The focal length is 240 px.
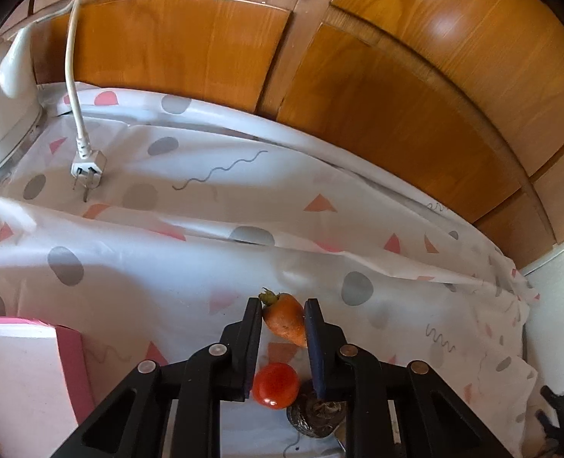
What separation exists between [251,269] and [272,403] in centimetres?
8.8

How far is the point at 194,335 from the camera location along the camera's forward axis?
0.131 meters

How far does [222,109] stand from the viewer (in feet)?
0.673

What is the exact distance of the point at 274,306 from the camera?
0.411 feet

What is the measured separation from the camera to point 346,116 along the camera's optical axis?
0.220m

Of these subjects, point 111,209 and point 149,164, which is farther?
point 149,164

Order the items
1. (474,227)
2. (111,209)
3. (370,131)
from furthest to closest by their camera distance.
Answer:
(474,227)
(370,131)
(111,209)

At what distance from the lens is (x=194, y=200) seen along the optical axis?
17.8cm

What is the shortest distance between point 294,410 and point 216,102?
281 millimetres

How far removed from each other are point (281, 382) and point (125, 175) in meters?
0.199

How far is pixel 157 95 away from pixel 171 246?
0.169m

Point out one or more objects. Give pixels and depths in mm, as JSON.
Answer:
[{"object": "short orange carrot", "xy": [285, 316], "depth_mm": 122}, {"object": "round red tomato", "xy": [276, 385], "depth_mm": 115}]

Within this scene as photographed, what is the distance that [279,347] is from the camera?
0.484 ft

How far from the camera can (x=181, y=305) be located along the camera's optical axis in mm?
136

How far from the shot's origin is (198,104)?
7.81 inches

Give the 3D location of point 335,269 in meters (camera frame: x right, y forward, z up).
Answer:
(0.041, 0.175, -0.031)

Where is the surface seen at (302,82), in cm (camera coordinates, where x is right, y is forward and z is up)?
(1.9, 19.6, 14.3)
